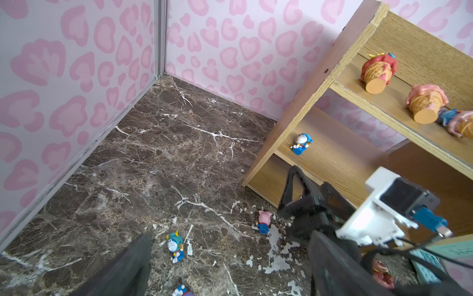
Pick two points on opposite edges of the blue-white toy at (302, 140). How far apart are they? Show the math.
Real size ≈ 5.0 cm
Edge pixels: (292, 151), (309, 135)
Size in pixels = √((309 − 292)² + (151 − 135)²) = 23 px
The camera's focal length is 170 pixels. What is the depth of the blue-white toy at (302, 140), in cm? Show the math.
Depth = focal length × real size / size in pixels = 170 × 5.0 / 23 = 37.0 cm
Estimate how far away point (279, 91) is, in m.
0.651
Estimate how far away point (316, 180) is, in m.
0.333
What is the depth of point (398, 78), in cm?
37.7
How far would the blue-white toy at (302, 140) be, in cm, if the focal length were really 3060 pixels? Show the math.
Depth = focal length × real size / size in pixels = 3060 × 5.0 / 23 = 665.2 cm
